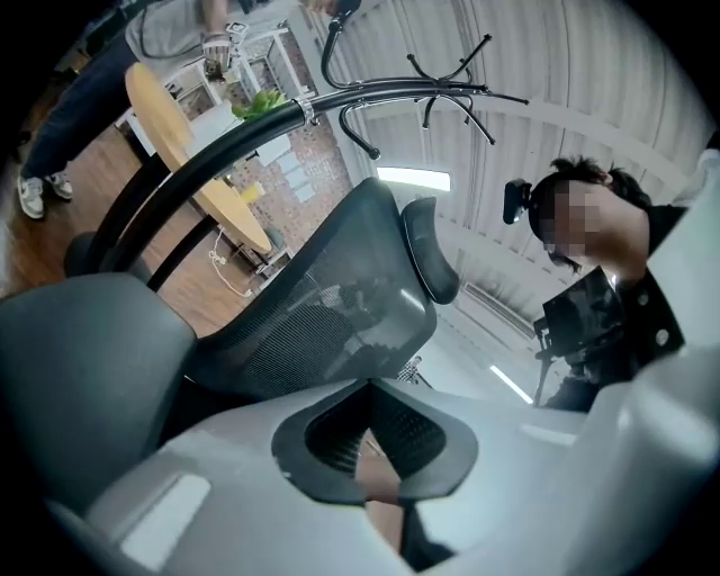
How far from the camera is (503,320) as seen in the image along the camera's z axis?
204.1cm

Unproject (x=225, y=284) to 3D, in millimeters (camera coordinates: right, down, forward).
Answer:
(-1349, -59, 1382)

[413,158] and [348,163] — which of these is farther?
[348,163]

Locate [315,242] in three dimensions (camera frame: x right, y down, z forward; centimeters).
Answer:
(-8.0, -7.9, 26.8)

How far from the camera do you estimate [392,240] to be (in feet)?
1.26

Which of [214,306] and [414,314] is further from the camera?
[214,306]

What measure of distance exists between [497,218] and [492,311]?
51.87 inches

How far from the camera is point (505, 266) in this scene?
171.1cm

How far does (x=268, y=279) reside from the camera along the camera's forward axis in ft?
7.64

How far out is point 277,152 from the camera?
646 millimetres

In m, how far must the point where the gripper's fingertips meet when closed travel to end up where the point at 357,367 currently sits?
0.30

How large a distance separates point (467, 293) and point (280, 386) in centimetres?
278.6

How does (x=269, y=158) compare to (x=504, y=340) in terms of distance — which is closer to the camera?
(x=269, y=158)

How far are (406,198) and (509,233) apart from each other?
1539mm

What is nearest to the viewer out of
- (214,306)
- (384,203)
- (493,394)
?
(384,203)

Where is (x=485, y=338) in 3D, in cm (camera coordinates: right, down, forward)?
(225.0, 89.3, 270.8)

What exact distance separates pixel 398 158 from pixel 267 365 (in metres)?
2.73

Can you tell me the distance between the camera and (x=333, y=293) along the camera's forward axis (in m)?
0.31

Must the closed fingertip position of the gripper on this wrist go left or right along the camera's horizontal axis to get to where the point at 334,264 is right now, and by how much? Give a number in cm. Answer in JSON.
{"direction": "left", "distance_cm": 6.1}

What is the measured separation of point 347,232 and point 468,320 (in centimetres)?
328.0

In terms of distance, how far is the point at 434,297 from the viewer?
1.673ft

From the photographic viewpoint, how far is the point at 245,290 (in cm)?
171.3

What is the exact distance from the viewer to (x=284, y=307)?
25.1 cm

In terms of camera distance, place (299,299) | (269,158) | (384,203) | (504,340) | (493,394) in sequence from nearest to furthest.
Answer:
(299,299) → (384,203) → (269,158) → (504,340) → (493,394)

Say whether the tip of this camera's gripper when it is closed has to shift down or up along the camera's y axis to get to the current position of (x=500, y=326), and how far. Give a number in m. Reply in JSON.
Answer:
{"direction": "down", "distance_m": 0.508}

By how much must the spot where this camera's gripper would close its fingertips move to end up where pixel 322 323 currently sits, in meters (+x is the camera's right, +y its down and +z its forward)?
(-0.085, 0.008, 0.192)

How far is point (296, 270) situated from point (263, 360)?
15.8cm
